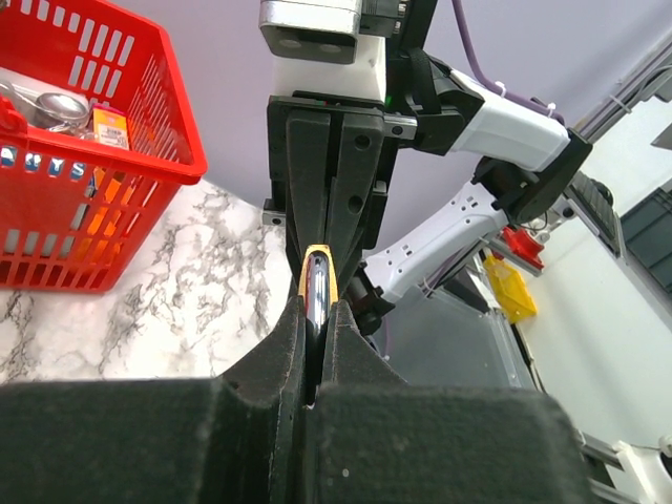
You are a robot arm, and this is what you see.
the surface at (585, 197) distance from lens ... 74.2 cm
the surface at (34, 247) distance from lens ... 39.9 cm
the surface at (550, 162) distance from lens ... 45.7 cm
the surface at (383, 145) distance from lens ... 23.7 cm
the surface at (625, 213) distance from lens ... 250.9 cm
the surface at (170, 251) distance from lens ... 60.8 cm
